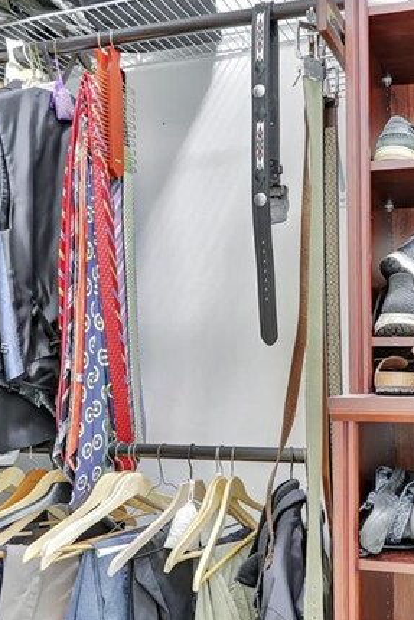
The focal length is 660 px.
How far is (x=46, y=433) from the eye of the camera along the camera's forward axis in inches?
58.9

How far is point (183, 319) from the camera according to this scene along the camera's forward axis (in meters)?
1.82

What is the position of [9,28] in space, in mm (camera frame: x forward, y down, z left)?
(1666, -658, 455)

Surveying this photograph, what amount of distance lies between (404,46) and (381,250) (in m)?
0.40

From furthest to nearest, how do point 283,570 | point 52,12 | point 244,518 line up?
point 52,12
point 244,518
point 283,570

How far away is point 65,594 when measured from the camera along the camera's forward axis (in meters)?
1.33

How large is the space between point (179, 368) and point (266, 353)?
0.85ft

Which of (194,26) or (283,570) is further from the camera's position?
(194,26)

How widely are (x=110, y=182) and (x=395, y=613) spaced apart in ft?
3.74

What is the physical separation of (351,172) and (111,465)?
0.80m

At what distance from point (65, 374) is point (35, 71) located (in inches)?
28.1

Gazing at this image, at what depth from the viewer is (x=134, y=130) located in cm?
173

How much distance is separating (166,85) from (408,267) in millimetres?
959

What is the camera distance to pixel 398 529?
1.10 m

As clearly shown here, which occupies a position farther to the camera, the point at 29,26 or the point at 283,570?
the point at 29,26

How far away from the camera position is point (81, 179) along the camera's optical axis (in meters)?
1.41

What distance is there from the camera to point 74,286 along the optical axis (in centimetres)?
139

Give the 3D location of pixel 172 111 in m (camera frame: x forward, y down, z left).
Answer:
(1.84, -0.53, 0.08)

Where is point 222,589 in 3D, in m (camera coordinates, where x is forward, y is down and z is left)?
(1.21, 0.52, -0.03)

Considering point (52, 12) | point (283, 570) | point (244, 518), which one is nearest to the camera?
point (283, 570)

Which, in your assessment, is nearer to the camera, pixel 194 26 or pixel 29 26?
pixel 194 26

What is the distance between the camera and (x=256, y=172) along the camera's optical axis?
3.83 feet

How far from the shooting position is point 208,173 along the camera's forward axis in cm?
180
